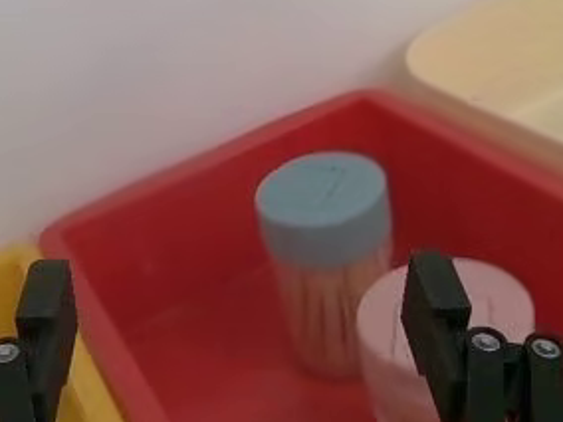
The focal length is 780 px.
point 488,135 depth from viewpoint: 0.340m
point 462,153 or point 119,379 in front: Point 119,379
estimated depth of point 262,133: 0.384m
farther one between point 125,298 and point 526,238: Point 125,298
direct distance point 262,133–point 125,298: 0.104m
